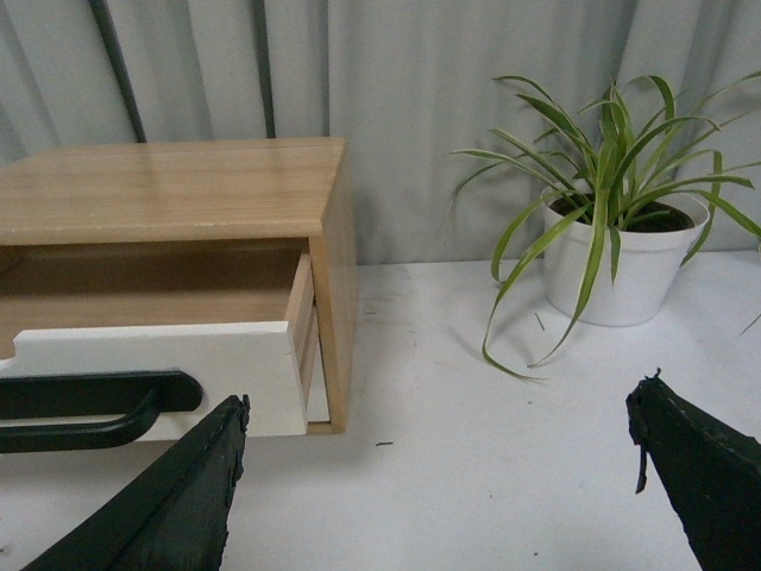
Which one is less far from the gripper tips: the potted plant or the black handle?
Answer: black handle
